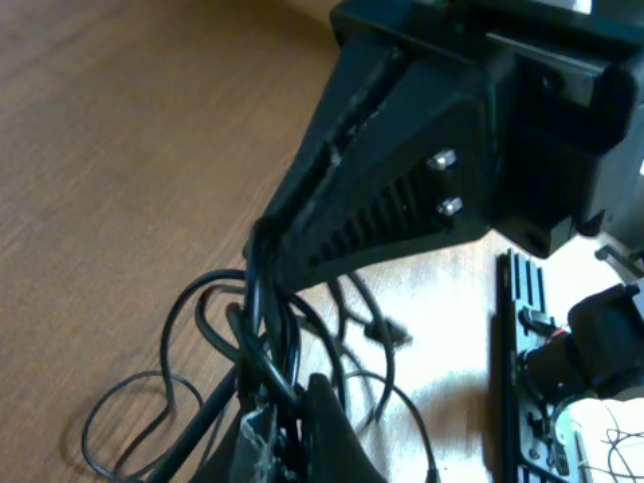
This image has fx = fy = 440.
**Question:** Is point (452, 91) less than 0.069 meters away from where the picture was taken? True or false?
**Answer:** false

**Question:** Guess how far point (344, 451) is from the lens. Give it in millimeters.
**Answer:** 63 millimeters from the camera.

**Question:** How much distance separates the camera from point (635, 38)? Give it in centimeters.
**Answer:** It's 9.6 centimeters away.

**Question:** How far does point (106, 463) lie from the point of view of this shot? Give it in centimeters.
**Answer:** Roughly 29.5 centimeters.

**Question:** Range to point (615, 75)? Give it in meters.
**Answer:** Roughly 0.097 meters from the viewpoint.

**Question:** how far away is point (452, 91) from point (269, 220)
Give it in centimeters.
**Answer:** approx 6.1 centimeters

